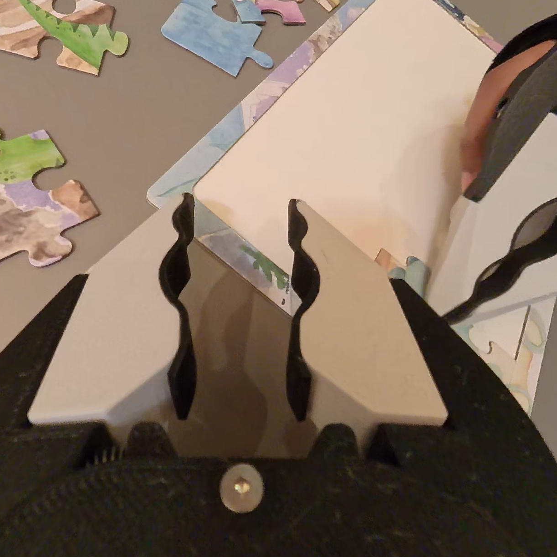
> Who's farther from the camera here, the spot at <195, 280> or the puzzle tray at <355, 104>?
puzzle tray at <355, 104>
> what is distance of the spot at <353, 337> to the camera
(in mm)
81
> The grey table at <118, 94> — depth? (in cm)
16.1
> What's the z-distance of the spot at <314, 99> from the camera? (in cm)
20.7
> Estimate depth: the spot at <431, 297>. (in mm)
182
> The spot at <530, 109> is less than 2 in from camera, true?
no
